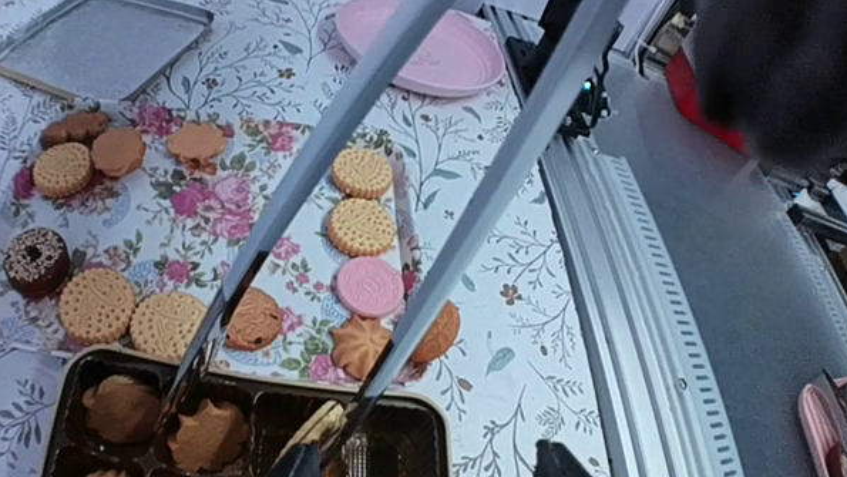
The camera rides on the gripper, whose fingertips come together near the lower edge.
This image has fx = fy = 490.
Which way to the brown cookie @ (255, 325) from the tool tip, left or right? left
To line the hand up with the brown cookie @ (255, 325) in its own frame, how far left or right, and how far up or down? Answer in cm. left by 10.0, down by 8.1
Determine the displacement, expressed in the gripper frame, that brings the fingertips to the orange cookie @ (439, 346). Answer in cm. right by 0.6, down by 9.6, forward by 15.3
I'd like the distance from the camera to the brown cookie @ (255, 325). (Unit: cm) 26.4
